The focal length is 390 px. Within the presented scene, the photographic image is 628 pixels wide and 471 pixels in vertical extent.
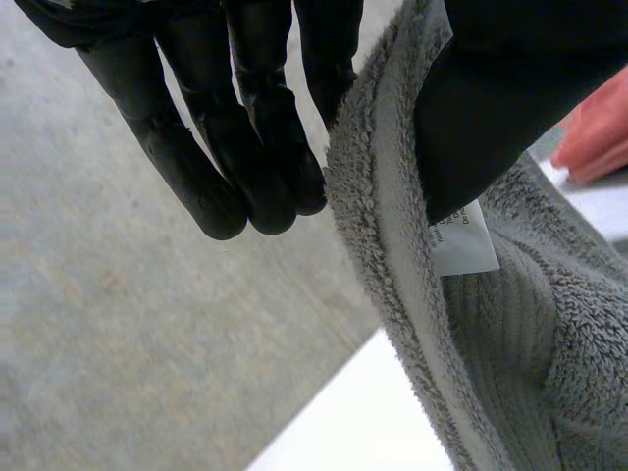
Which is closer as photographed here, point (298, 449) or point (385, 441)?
point (385, 441)

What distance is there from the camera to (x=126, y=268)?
2.147 ft

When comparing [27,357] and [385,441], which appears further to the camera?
[27,357]

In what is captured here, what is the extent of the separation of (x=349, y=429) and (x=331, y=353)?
0.633ft

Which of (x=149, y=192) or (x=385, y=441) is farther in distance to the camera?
(x=149, y=192)

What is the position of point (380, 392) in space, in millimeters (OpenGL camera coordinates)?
(102, -241, -599)

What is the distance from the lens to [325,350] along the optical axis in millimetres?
754

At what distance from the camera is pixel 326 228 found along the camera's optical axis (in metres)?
0.78

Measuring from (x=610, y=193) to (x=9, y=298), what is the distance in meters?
0.96

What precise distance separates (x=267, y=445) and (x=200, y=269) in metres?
0.34

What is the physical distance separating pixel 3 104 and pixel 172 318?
43.4 cm

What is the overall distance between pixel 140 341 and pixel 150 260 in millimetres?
139

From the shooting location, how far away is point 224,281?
2.320ft

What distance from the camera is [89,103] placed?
65.2 cm

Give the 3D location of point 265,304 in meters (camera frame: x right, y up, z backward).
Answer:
(-0.093, -0.124, -0.727)

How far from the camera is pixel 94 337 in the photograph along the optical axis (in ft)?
2.07

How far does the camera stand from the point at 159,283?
67.0 centimetres

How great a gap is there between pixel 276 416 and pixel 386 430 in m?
0.27

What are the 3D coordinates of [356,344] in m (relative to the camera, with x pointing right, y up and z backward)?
(0.084, -0.214, -0.775)

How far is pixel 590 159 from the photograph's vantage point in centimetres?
62.2

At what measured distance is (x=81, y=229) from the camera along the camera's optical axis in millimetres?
637
